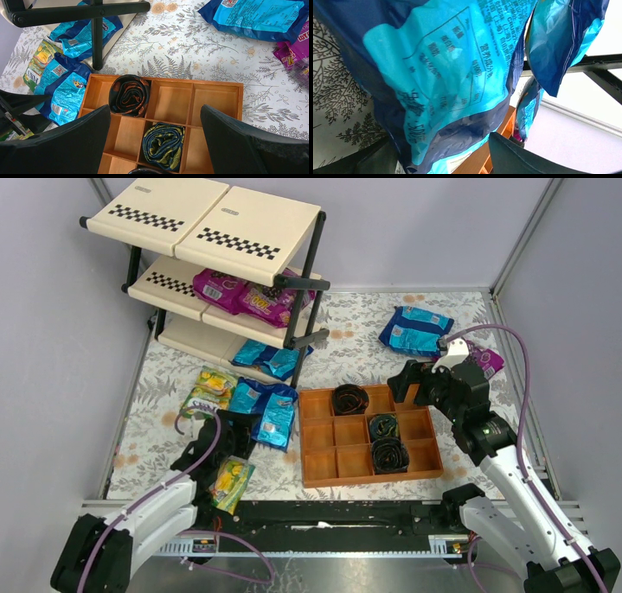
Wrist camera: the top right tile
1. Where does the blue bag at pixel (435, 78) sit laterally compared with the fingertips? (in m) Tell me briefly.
Roughly 0.003 m to the left.
